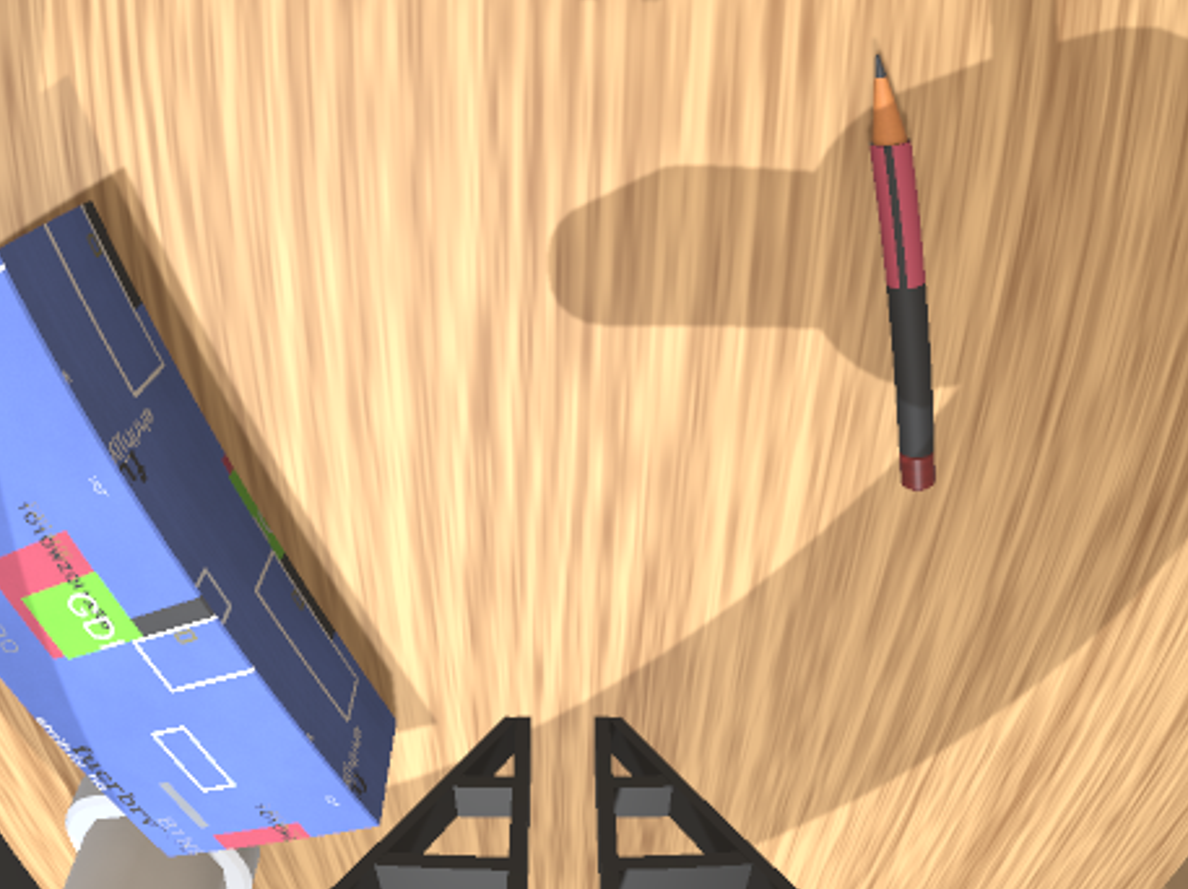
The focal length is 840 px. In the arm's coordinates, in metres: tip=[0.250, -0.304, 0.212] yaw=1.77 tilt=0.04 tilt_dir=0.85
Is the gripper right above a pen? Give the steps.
Pen: pixel (903, 287)
Spot straight below the gripper: (552, 358)
Gap right in the image ≈ 0.091 m
Gap up in the image ≈ 0.026 m
Image right, in the arm's axes = (cos(yaw), sin(yaw)) = (cos(1.77), sin(1.77)) = (-0.198, 0.980)
Image up, in the arm's axes = (-sin(yaw), cos(yaw)) = (-0.980, -0.198)
Move = gap right × image right + gap up × image up = 0.091 × (-0.198, 0.980) + 0.026 × (-0.980, -0.198) = (-0.043, 0.084) m
New position = tip + move = (0.250, -0.304) + (-0.043, 0.084) = (0.207, -0.220) m
Length of the move = √((-0.043)² + 0.084²) = 0.094 m
Lined up (within 0.02 m)? 0.094 ≥ 0.02, so no
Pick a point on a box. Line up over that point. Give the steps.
Box: pixel (107, 549)
Spot straight below the gripper: (552, 358)
Gap right in the image ≈ -0.115 m
Gap up in the image ≈ -0.030 m
Image right, in the arm's axes = (cos(yaw), sin(yaw)) = (cos(1.77), sin(1.77)) = (-0.198, 0.980)
Image up, in the arm's axes = (-sin(yaw), cos(yaw)) = (-0.980, -0.198)
Move = gap right × image right + gap up × image up = -0.115 × (-0.198, 0.980) + (-0.030) × (-0.980, -0.198) = (0.052, -0.107) m
New position = tip + move = (0.250, -0.304) + (0.052, -0.107) = (0.302, -0.411) m
Length of the move = √(0.052² + (-0.107)²) = 0.119 m
Lined up already (within 0.02 m)? 0.119 ≥ 0.02, so no
